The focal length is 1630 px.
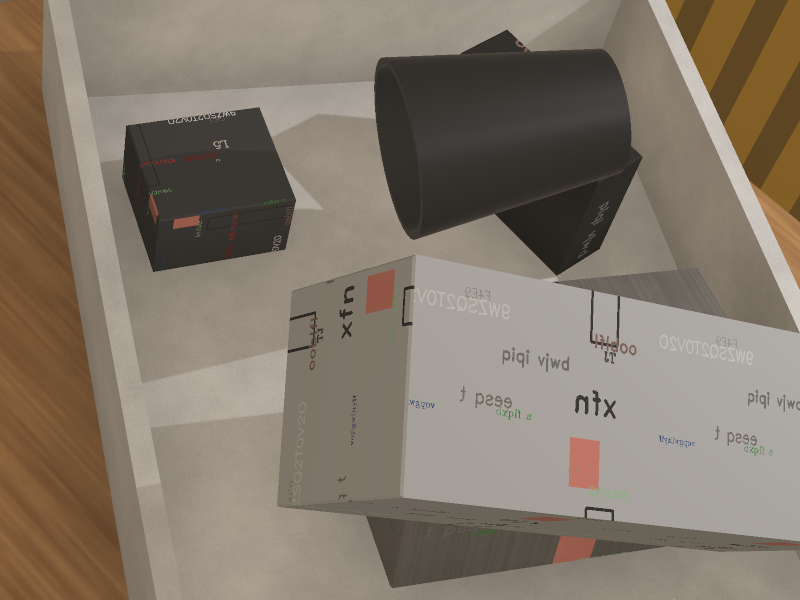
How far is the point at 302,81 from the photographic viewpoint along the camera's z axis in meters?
0.829

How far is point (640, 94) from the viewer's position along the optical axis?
2.714 ft

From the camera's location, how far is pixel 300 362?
555 millimetres

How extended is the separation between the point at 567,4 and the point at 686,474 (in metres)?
0.346

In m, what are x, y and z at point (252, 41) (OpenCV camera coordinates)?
(-0.072, -0.126, 0.796)

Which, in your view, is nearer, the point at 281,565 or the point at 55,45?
the point at 281,565

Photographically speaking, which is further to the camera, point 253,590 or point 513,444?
point 253,590

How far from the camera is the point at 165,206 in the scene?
2.362 feet

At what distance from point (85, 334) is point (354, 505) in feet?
0.748

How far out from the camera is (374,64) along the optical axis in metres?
0.831

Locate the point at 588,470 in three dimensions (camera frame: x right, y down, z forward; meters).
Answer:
(0.061, 0.055, 0.531)

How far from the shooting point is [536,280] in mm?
531

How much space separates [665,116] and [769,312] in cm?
12.8

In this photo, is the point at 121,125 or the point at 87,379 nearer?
the point at 87,379

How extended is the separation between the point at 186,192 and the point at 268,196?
1.44 inches

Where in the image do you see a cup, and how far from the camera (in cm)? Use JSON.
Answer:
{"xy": [495, 131], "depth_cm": 67.5}

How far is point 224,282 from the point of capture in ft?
2.459

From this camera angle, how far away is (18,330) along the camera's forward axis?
0.717m
